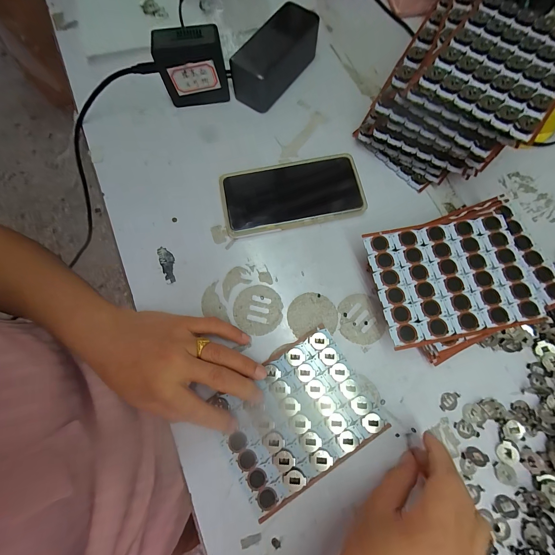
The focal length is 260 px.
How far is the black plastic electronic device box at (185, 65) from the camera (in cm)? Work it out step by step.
Endpoints: (184, 27), (194, 105)
True size ≈ 9.9 cm
Size in the image = sqrt((194 - 184)^2 + (105 - 27)^2) = 79 px
Distance from the camera = focal length * true size / size in the image = 260 * 9.9 / 79 = 32.6 cm
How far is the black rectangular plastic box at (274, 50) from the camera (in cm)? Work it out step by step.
Endpoints: (315, 13), (236, 99)
True size ≈ 15.6 cm
Size in the image = sqrt((315 - 236)^2 + (99 - 13)^2) = 117 px
Distance from the camera = focal length * true size / size in the image = 260 * 15.6 / 117 = 34.7 cm
